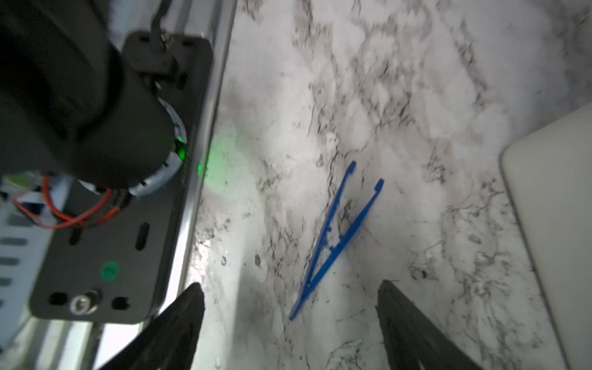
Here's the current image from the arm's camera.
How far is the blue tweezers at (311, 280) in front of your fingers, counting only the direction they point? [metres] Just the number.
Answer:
0.031
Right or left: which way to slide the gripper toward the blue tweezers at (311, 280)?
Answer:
right
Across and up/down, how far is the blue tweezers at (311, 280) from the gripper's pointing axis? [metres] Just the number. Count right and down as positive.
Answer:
(0.017, 0.030)
